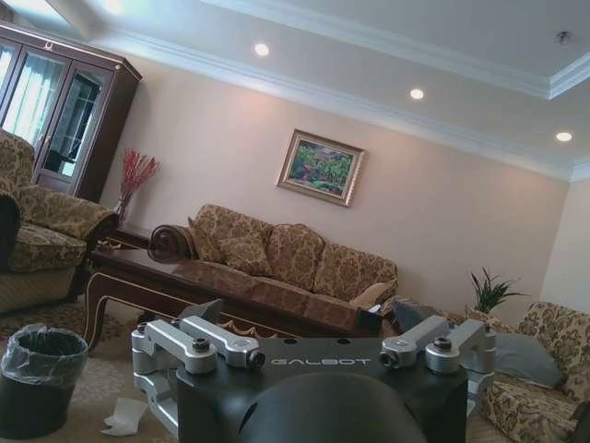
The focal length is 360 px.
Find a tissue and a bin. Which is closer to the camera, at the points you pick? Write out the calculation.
Tissue: at (123, 415), depth ≈ 126.6 cm
Bin: at (38, 377), depth ≈ 108.2 cm
Depths: 108.2 < 126.6
Closer to the camera: bin
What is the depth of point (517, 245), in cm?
371.4
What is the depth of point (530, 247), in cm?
371.1
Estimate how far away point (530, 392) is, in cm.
172.7
